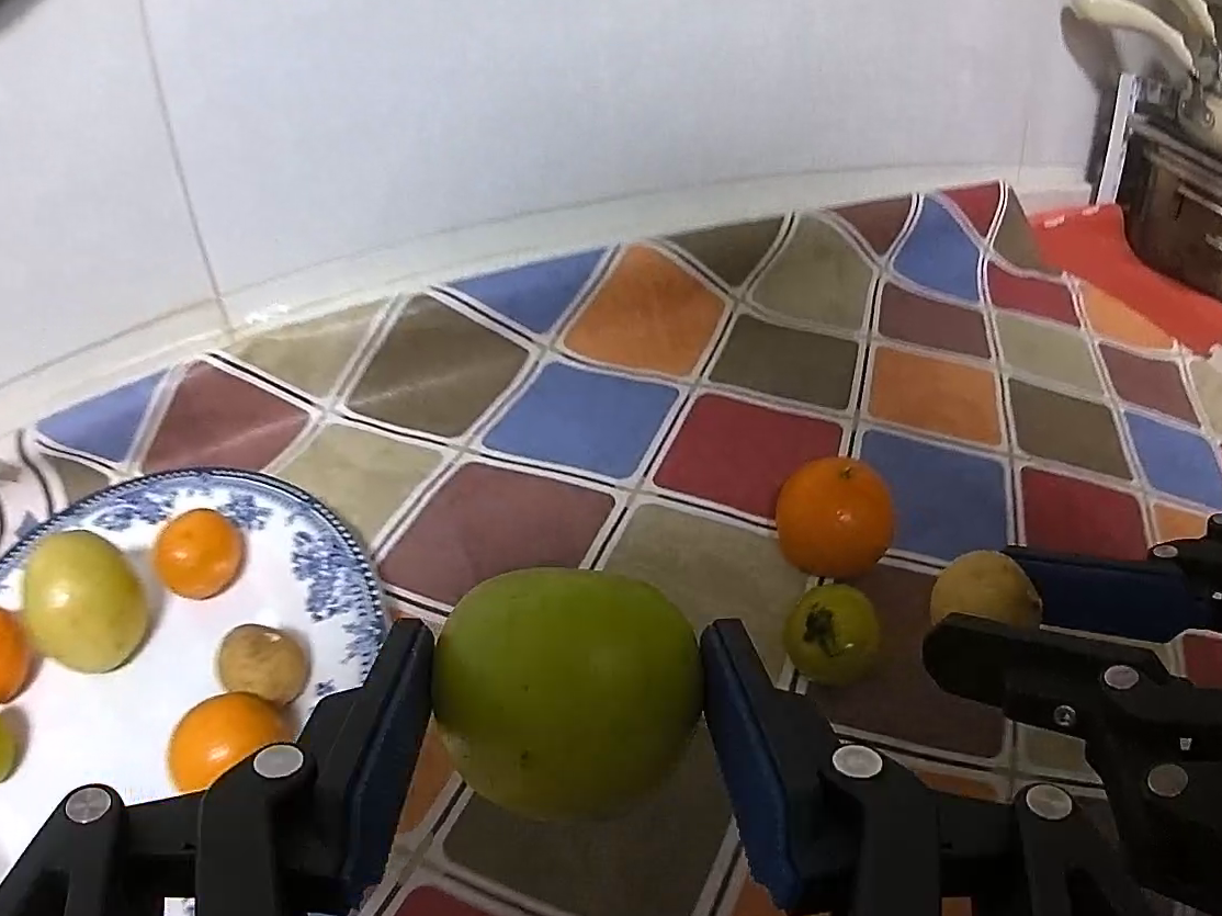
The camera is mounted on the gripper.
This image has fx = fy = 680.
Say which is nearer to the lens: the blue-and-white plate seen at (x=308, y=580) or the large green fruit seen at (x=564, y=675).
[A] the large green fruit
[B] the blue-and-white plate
A
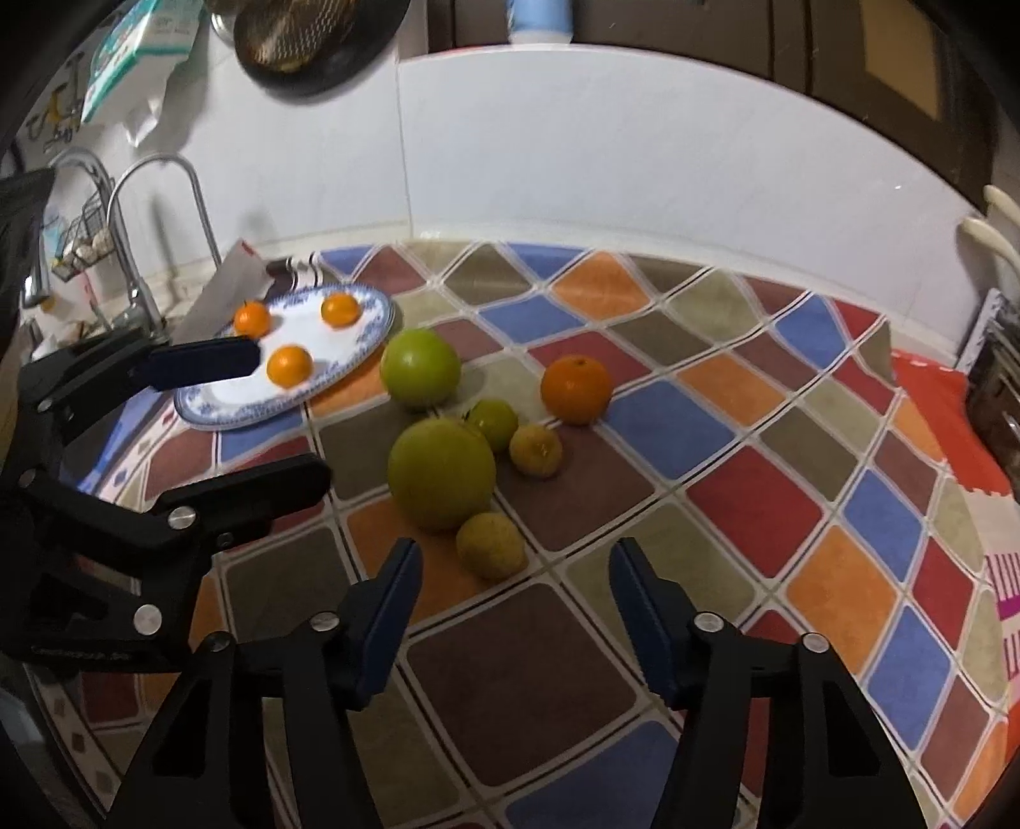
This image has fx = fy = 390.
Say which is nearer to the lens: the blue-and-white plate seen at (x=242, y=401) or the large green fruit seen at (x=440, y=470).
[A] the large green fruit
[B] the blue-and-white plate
A
